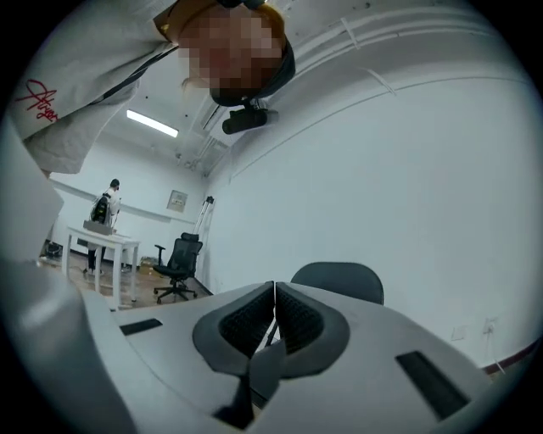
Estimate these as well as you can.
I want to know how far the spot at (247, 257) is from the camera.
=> That's 1.29 m.
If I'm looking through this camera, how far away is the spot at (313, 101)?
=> Depth: 1.16 m.
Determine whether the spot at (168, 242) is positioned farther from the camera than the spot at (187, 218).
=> No
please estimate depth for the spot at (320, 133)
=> Roughly 1.01 m.
